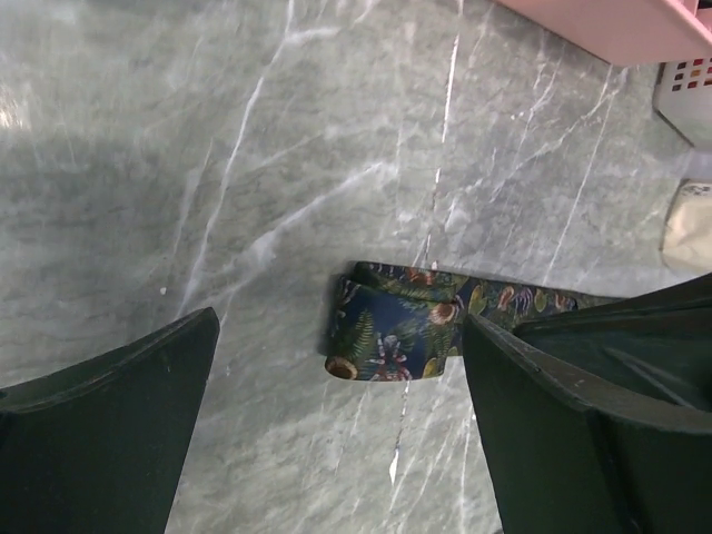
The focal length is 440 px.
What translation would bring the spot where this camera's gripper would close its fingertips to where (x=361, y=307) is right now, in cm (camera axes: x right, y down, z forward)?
(0.9, 0.0, 6.0)

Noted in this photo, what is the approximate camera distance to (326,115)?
21.0 centimetres

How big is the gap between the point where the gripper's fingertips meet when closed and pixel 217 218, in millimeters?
76

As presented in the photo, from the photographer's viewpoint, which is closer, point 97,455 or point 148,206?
point 97,455

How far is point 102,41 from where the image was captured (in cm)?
15.0

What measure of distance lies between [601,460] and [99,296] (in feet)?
0.552

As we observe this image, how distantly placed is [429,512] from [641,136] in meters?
0.414

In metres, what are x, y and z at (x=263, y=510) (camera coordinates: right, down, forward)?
(-0.049, 0.129, 0.233)

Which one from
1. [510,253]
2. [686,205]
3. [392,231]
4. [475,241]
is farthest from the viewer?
[686,205]

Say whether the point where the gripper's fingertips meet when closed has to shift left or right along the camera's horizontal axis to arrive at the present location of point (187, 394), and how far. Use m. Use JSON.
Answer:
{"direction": "left", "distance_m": 0.042}

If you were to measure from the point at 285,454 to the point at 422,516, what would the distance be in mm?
154

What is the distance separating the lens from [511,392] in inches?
4.06

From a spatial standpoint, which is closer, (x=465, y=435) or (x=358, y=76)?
(x=358, y=76)

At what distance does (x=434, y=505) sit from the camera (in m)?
0.335

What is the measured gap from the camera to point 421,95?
245 mm

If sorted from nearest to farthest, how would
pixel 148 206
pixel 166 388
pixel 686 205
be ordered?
pixel 166 388
pixel 148 206
pixel 686 205

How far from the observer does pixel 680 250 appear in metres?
0.528

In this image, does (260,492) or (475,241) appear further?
(475,241)

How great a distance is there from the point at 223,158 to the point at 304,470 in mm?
174

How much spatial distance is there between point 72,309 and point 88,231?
3.0 cm

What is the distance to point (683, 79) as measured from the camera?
1.357 feet

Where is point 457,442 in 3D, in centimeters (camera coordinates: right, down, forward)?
(8.0, 13.4, 33.7)

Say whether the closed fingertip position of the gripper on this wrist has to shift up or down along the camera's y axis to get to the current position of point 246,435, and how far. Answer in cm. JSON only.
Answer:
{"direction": "down", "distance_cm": 6.5}

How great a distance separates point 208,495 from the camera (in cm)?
21.0

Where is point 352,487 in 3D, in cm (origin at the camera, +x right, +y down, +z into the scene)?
(-0.2, 13.7, 27.3)

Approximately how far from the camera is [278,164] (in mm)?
200

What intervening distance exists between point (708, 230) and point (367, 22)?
1.648ft
